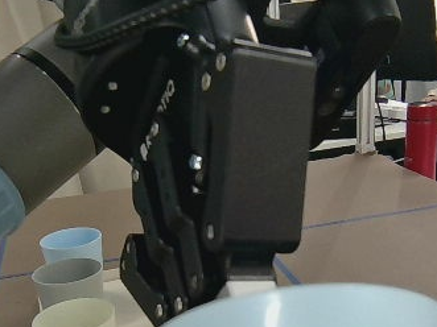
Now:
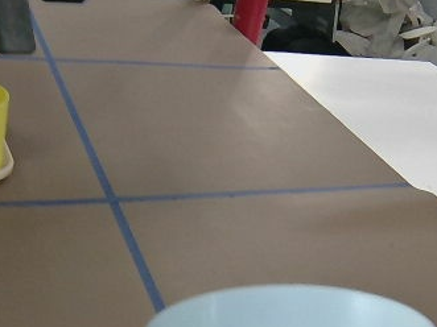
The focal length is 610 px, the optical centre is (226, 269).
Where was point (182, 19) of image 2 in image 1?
[358, 173]
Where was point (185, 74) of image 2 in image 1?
[385, 224]
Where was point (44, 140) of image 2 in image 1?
hidden
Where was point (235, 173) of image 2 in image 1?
out of view
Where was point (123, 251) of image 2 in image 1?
out of view
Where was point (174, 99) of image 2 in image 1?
[386, 250]
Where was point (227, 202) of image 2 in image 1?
out of view
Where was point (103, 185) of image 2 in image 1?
out of view
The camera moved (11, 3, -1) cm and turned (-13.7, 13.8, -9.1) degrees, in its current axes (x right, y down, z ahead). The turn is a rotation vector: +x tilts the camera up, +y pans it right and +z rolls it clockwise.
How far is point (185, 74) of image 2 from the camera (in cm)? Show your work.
Match in image 1: (385, 224)
Lens distortion: small
With the camera's turn undone = (385, 224) rotated by (13.7, -13.8, 9.1) degrees = (255, 91)
Disparity in x = 255 - 185 = 70 px
Pixels from centre = 255 - 226 = 29 px
Depth = (focal length * move right - pixels from centre * move ahead) / disparity = (610 * 11 - 29 * (-1)) / 70 = (6710 - (-29)) / 70 = 6739 / 70 = 96.3 cm
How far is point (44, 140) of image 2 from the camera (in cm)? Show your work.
Match in image 1: hidden, so can't triangulate
Depth ≈ 71.8 cm
